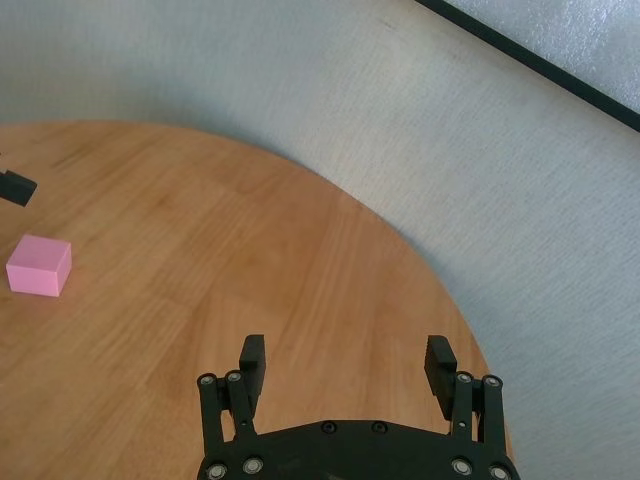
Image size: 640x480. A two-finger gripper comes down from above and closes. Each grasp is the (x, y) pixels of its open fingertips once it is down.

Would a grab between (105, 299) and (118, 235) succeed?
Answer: No

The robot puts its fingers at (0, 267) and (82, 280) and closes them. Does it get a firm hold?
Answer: Yes

